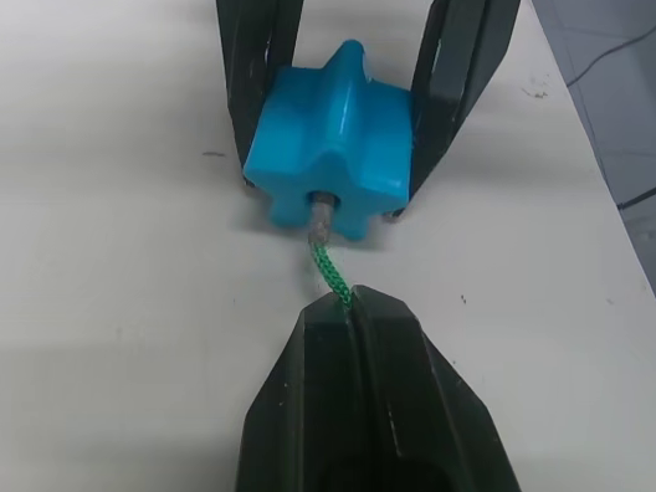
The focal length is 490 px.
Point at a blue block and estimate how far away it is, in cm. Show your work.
Pixel: (333, 134)
Endpoints: (259, 122), (411, 151)
Size in pixels = √((411 - 259)² + (151 - 122)²) = 155 px
Real size ≈ 3.3 cm
Depth = focal length · real size / size in pixels = 490 · 3.3 / 155 = 10.4 cm
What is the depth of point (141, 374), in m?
0.10
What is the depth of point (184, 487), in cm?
8.7
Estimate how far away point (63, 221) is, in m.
0.11
